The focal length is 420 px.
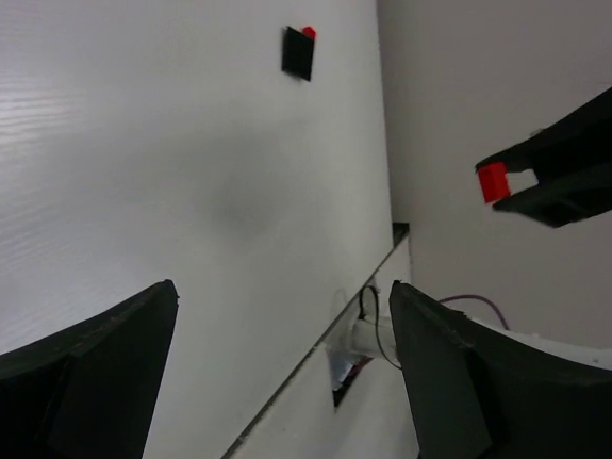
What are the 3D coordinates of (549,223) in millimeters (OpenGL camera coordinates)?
(184, 5, -316)

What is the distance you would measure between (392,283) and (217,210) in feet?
1.722

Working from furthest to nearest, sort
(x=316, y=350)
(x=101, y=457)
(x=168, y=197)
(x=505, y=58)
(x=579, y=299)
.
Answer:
1. (x=579, y=299)
2. (x=505, y=58)
3. (x=316, y=350)
4. (x=168, y=197)
5. (x=101, y=457)

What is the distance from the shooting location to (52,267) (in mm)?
252

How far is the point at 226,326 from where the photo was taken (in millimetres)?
398

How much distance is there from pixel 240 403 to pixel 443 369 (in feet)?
1.220

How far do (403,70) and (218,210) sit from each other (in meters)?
0.556

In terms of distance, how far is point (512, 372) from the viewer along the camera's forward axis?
68 mm

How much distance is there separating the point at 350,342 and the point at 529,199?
412 mm

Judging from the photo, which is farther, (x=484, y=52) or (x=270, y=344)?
(x=484, y=52)

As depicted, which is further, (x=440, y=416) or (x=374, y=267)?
(x=374, y=267)

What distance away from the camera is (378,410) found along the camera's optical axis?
794 millimetres

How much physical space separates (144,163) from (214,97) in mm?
100

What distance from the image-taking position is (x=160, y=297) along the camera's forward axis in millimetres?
131

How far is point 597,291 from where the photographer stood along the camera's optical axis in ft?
2.509

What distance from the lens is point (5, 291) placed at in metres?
0.229

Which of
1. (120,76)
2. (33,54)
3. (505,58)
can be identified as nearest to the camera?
(33,54)

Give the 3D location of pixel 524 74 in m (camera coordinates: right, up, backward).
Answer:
(0.364, 0.259, -0.701)

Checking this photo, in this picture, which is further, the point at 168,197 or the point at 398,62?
the point at 398,62

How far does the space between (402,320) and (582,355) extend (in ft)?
1.632

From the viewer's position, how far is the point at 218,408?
39.3cm

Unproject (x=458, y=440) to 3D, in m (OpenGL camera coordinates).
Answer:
(0.032, -0.044, -0.087)

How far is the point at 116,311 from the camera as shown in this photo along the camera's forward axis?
111mm
